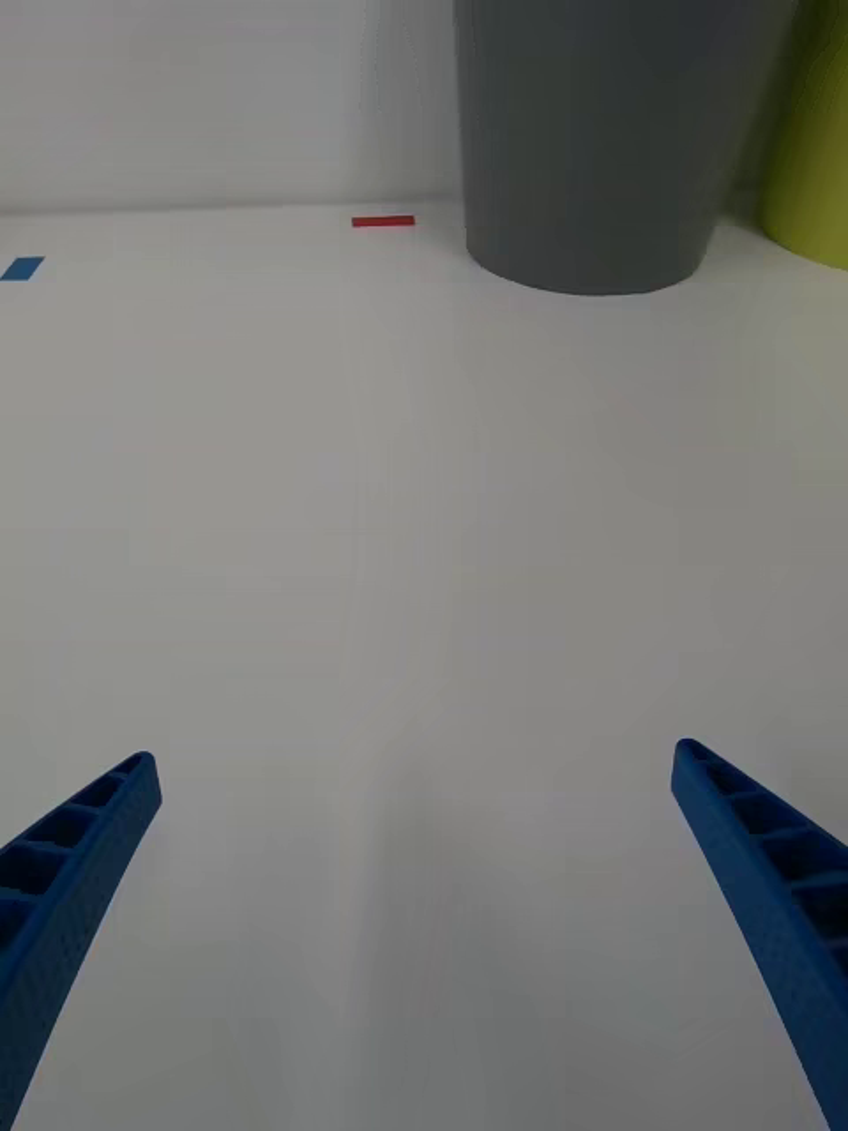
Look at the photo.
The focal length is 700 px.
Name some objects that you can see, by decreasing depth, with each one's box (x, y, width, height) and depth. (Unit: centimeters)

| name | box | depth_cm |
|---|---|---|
| red tape strip | [352, 216, 63, 12] | 50.4 |
| gray bucket | [456, 0, 339, 293] | 35.4 |

